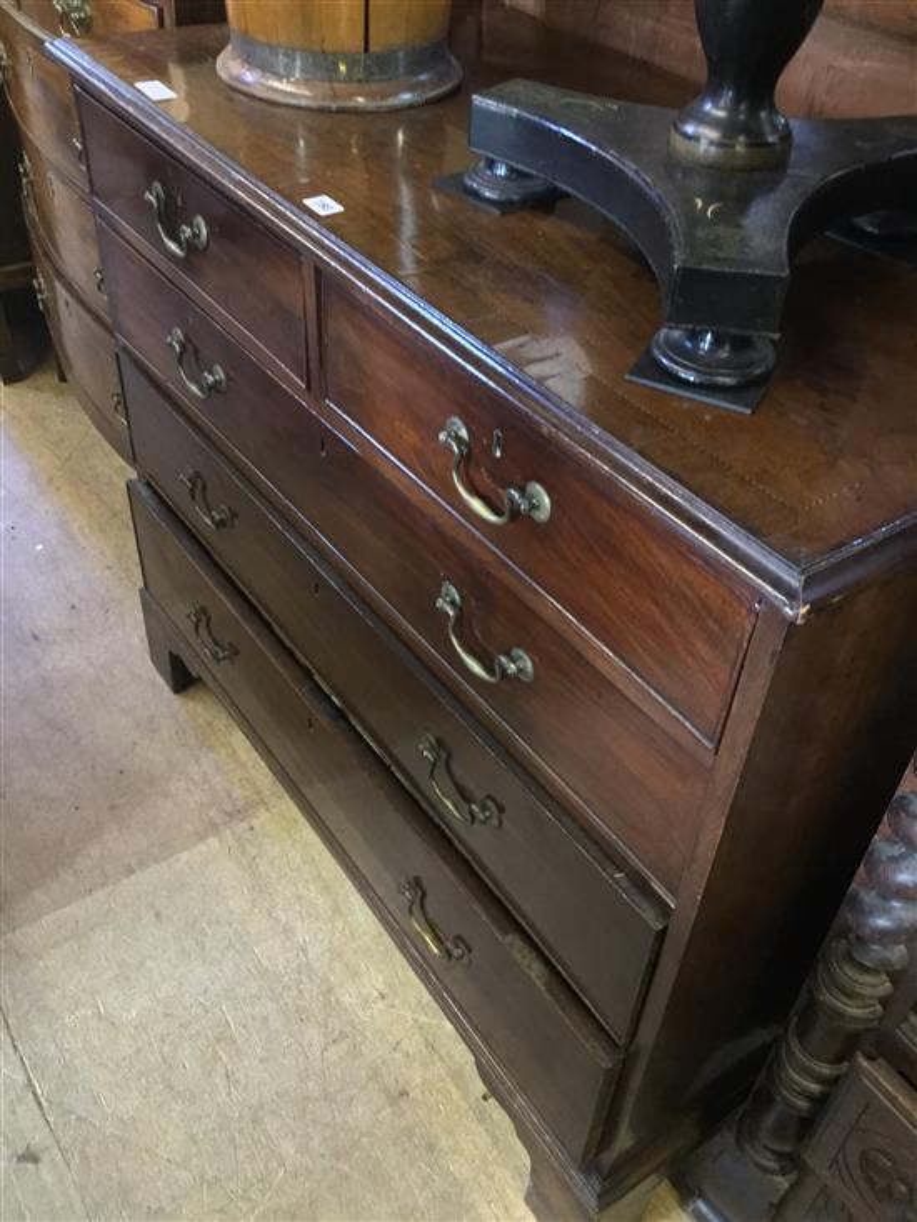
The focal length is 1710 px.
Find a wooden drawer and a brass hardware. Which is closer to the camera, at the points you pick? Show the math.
Wooden drawer: at (412, 722), depth ≈ 148.5 cm
Brass hardware: at (477, 504), depth ≈ 120.1 cm
Comparison: 120.1 < 148.5
Closer: brass hardware
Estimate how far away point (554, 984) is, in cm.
139.3
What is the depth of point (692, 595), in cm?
105.8
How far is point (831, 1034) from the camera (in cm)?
135.9
